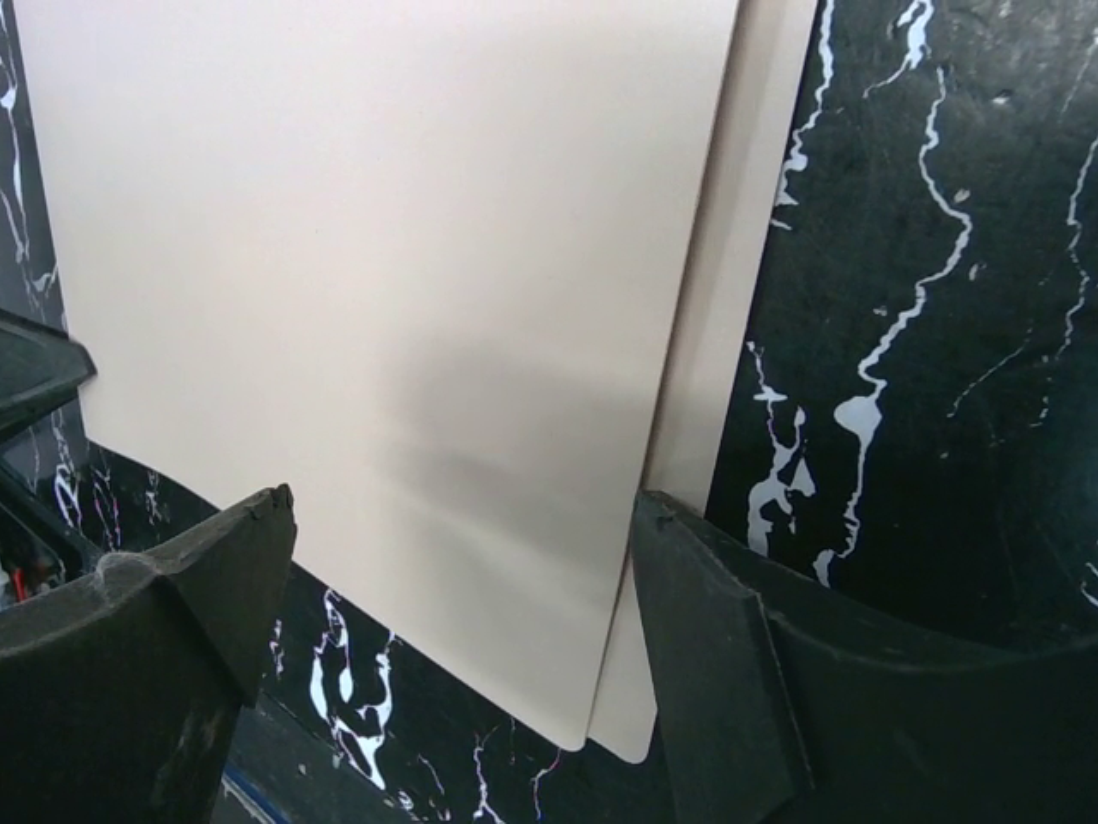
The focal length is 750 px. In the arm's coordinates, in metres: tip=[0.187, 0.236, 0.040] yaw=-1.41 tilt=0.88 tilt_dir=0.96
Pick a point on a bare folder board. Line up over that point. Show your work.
Bare folder board: at (374, 187)
Where the gripper would land: (536, 469)
Gap right in the picture ~ -0.047 m
Gap up in the picture ~ 0.060 m
Picture right, in the arm's axes = (cos(yaw), sin(yaw)) = (cos(-1.41), sin(-1.41)) = (0.160, -0.987)
Picture up, in the arm's axes = (-sin(yaw), cos(yaw)) = (0.987, 0.160)
Move = gap right * picture right + gap up * picture up = -0.047 * (0.160, -0.987) + 0.060 * (0.987, 0.160) = (0.052, 0.056) m
New position = tip + move = (0.187, 0.236) + (0.052, 0.056) = (0.239, 0.292) m
Distance to move = sqrt(0.052**2 + 0.056**2) = 0.076 m
Lined up to begin with (within 0.02 m)? 0.076 >= 0.02, so no
